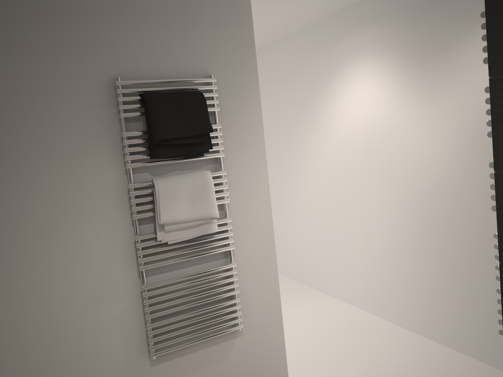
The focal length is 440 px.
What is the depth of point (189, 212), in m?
1.97
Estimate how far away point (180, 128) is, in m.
1.91
